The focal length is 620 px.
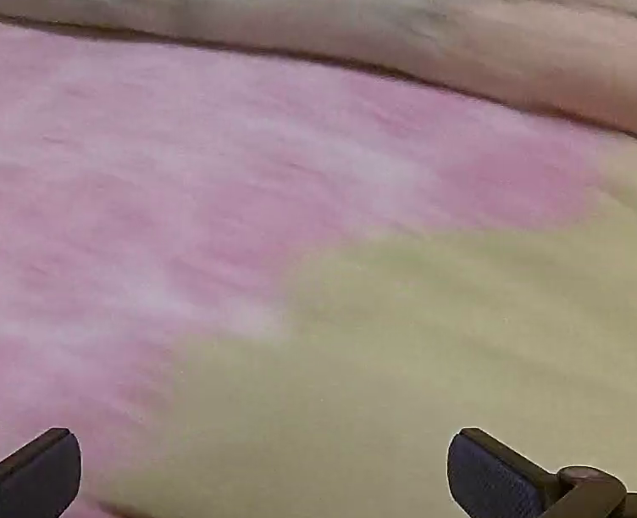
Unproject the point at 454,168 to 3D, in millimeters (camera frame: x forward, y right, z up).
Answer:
(370, 83, 54)

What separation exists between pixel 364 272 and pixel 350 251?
0.02 m

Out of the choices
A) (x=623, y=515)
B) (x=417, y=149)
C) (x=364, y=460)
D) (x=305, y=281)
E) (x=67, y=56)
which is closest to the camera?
(x=623, y=515)

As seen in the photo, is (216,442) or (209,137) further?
(209,137)

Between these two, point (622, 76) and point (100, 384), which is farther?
point (622, 76)

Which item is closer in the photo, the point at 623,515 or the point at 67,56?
the point at 623,515

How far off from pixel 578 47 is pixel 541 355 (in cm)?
21.6

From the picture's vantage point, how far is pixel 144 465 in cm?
23.5

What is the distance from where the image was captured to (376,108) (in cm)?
42.5

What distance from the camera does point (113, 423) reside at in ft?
0.82

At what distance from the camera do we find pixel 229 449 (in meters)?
0.24

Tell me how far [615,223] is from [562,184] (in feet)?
0.14

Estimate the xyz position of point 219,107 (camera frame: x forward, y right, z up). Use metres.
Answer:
(0.440, -0.070, 0.110)

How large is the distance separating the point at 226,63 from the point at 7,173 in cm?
19.9

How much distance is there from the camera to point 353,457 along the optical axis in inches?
9.33

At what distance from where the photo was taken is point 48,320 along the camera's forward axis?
29.4cm

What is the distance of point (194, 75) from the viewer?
0.48 metres

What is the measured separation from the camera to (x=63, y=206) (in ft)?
1.21

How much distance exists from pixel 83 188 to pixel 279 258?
0.15 m

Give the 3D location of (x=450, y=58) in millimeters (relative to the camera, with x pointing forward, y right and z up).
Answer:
(415, 94, 139)

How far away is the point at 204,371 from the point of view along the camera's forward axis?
26.9cm

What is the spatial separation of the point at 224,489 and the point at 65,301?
14.0 centimetres

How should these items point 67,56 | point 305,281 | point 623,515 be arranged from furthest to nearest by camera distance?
point 67,56
point 305,281
point 623,515
